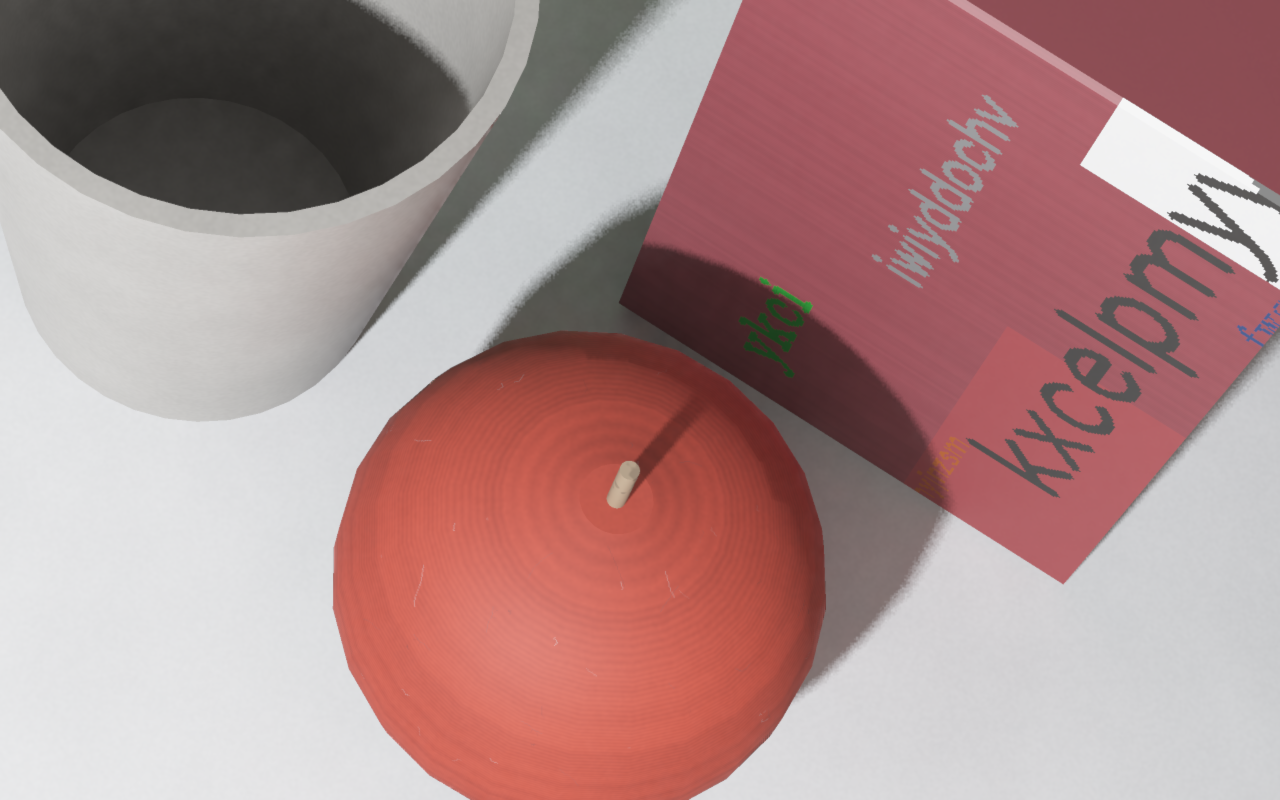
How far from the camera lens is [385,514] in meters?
0.470

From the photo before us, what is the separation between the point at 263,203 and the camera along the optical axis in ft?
1.741

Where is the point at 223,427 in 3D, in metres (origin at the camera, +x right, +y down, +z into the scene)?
(-0.059, 0.004, 0.521)

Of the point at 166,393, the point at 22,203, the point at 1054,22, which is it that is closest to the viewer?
the point at 1054,22

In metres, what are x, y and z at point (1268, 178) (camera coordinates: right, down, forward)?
(0.072, -0.026, 0.425)

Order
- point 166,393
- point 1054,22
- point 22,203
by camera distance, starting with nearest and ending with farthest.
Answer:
point 1054,22 → point 22,203 → point 166,393

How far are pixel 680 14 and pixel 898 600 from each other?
0.319 ft

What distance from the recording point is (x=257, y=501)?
1.699 feet

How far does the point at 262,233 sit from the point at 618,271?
11.2cm

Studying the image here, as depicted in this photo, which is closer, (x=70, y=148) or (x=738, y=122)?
(x=738, y=122)

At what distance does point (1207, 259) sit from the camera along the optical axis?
0.442m

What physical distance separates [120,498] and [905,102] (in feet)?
0.436

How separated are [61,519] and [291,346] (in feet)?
0.154

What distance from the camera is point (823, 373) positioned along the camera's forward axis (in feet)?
1.707

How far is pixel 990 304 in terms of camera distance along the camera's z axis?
0.479 meters

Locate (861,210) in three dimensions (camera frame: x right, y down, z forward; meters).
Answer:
(0.029, -0.025, 0.477)

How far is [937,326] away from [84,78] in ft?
0.412

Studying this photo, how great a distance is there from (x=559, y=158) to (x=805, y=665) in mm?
101

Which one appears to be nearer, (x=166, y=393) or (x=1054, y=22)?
(x=1054, y=22)

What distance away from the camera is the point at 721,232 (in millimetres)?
503

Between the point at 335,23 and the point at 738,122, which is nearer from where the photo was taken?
the point at 738,122

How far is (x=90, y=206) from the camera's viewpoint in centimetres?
43.8

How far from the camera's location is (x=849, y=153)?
46.7 centimetres
